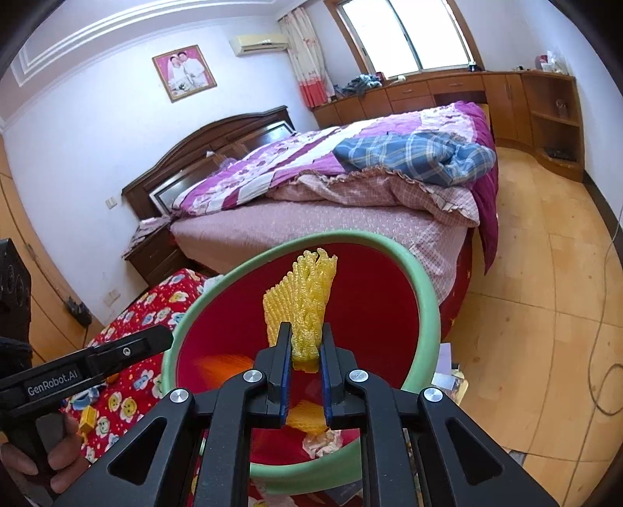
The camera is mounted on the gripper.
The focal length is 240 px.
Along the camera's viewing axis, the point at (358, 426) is 3 in out.
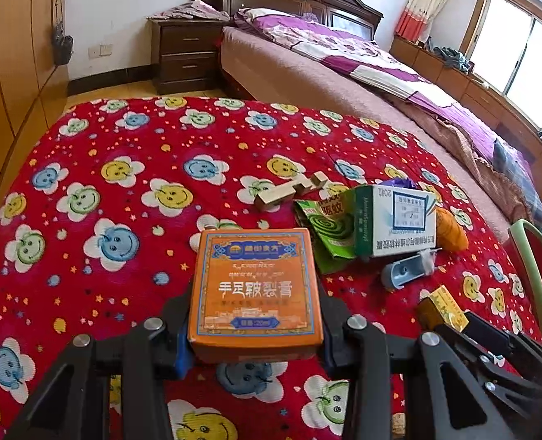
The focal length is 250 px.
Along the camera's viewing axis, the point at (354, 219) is 7 in out.
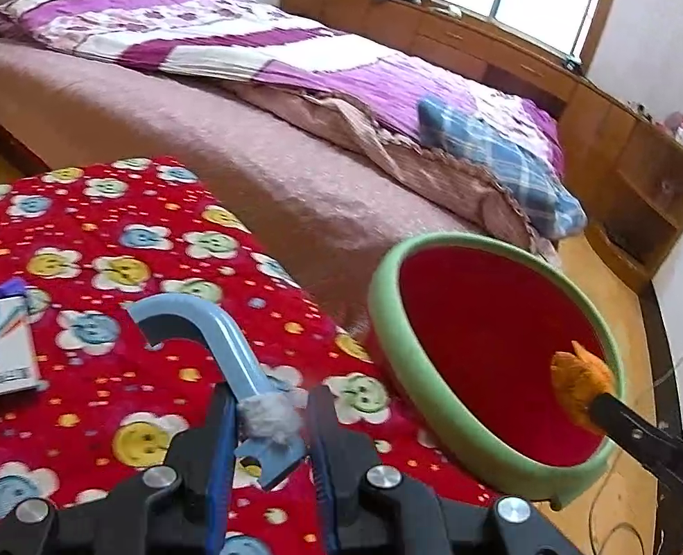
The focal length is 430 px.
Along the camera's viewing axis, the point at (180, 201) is 14 in out.
